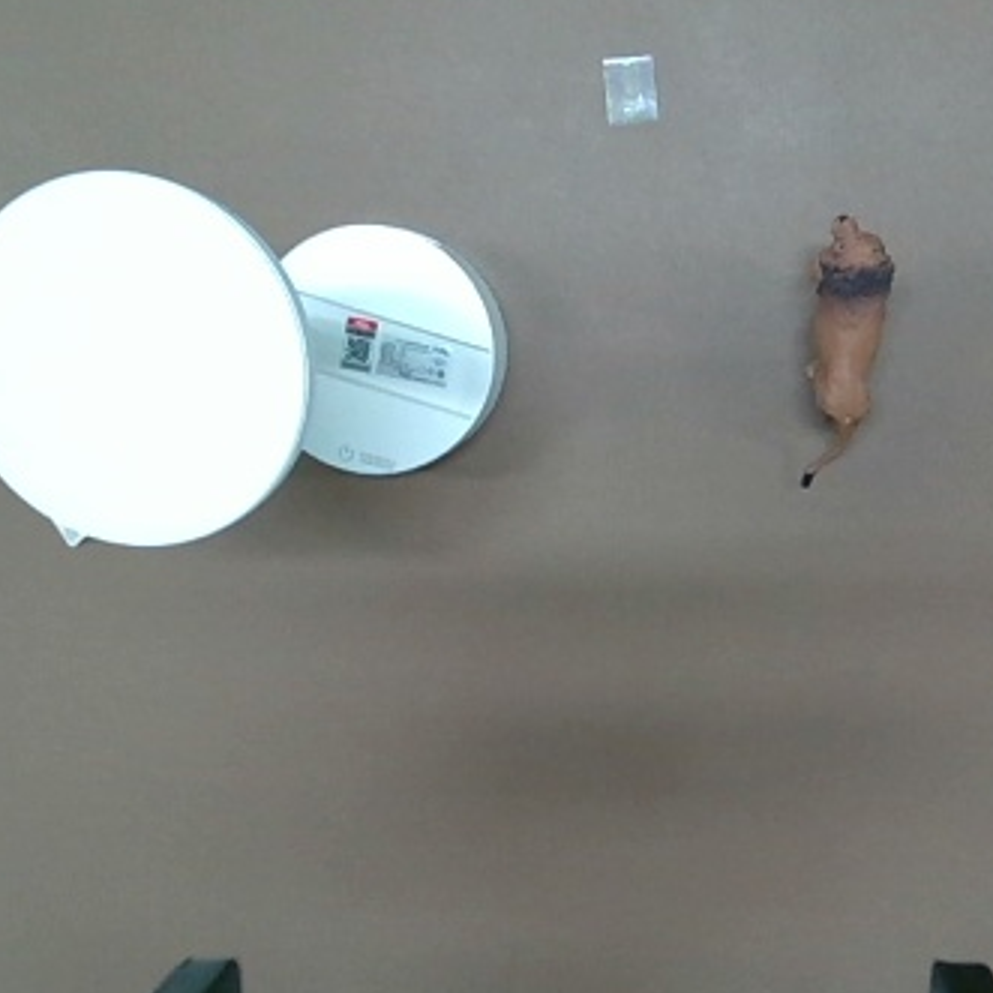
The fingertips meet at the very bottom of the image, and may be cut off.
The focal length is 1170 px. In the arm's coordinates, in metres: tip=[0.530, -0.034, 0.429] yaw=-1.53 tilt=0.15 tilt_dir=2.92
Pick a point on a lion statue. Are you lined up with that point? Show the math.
Lion statue: at (844, 343)
Spot straight below the gripper: (674, 477)
Gap right in the image: about 0.080 m
Gap up in the image: about 0.068 m
Image right, in the arm's axes = (cos(yaw), sin(yaw)) = (cos(-1.53), sin(-1.53)) = (0.041, -0.999)
Image up, in the arm's axes = (-sin(yaw), cos(yaw)) = (0.999, 0.041)
Move = gap right * image right + gap up * image up = 0.080 * (0.041, -0.999) + 0.068 * (0.999, 0.041) = (0.071, -0.077) m
Goal = tip + move = (0.530, -0.034) + (0.071, -0.077) = (0.601, -0.111) m
Distance to move = sqrt(0.071^2 + (-0.077)^2) = 0.105 m
Lined up (within 0.02 m)? 0.105 >= 0.02, so no
